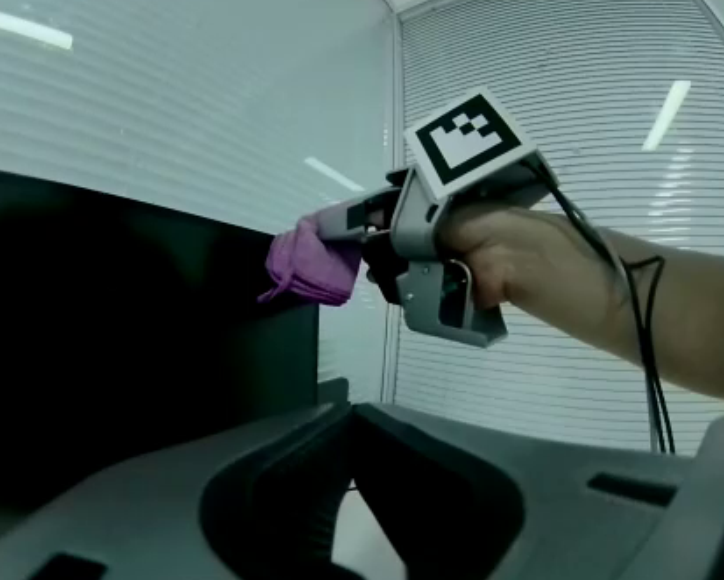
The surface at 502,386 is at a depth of 62 cm.
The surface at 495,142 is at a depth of 12 cm.
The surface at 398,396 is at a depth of 76 cm.
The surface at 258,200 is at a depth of 40 cm.
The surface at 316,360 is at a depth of 27 cm.
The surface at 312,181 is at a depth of 50 cm.
